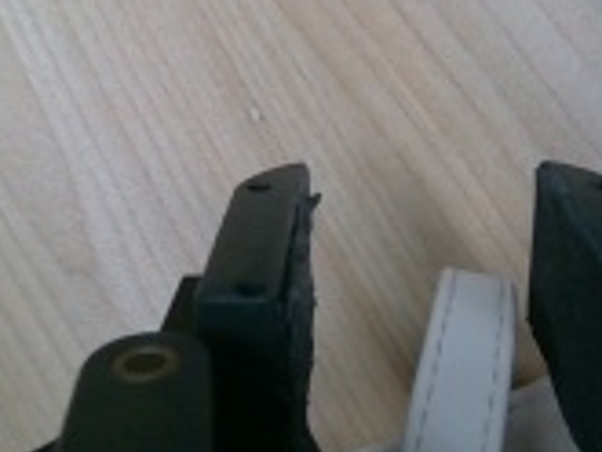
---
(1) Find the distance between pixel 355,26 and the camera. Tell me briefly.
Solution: About 0.134 m.
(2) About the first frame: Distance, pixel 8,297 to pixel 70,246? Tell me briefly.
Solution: About 0.014 m apart.
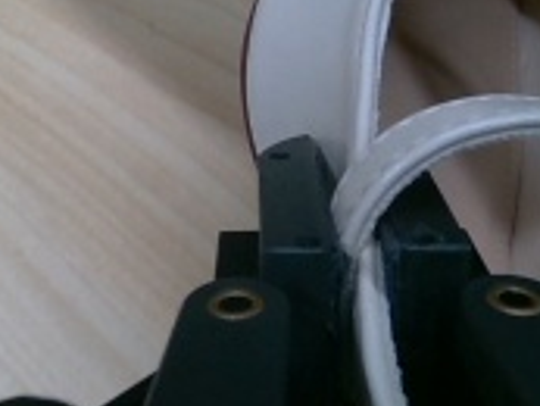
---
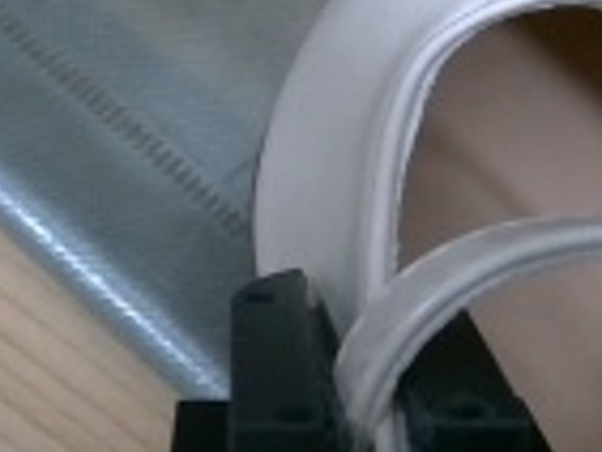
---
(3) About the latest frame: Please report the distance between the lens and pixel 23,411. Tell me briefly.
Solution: Close to 0.144 m.
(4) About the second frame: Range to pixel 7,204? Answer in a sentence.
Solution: It's roughly 0.196 m from the lens.
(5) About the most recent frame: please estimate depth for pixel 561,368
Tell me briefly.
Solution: About 0.143 m.
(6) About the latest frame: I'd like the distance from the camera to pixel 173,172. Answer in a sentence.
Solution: The depth is 0.160 m.
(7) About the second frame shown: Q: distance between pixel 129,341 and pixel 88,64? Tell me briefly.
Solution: Just about 0.083 m.
